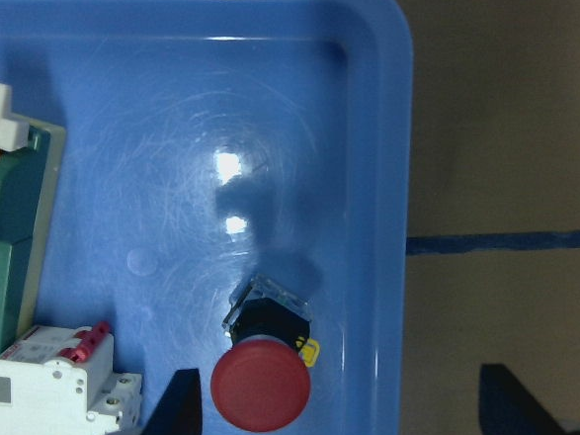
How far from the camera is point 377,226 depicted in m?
0.214

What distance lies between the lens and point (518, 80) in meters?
0.226

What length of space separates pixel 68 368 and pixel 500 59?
25.7 cm

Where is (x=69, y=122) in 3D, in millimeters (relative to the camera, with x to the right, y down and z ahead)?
(-109, -47, 228)

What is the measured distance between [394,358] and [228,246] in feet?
0.333

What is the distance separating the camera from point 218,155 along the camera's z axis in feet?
0.759

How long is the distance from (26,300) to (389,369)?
0.188m

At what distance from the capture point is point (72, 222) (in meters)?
0.239

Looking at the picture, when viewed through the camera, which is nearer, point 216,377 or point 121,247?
point 216,377

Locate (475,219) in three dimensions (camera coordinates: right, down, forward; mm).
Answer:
(99, 1, 242)

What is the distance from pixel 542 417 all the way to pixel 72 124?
8.93 inches

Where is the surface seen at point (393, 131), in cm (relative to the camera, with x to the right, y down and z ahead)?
(4.6, -3.8, 20.2)

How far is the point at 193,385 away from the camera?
0.139 metres

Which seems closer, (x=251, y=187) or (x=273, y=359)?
(x=273, y=359)

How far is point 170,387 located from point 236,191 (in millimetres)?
120

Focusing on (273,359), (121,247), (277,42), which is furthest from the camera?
(121,247)

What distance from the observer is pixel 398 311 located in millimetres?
222

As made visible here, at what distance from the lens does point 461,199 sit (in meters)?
0.239

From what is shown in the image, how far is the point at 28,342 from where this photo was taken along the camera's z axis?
9.25 inches

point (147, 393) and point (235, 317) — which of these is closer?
point (235, 317)

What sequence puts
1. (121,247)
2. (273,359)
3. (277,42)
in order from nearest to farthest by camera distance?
1. (273,359)
2. (277,42)
3. (121,247)

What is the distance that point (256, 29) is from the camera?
21.4cm

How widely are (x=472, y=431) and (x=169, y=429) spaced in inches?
8.75
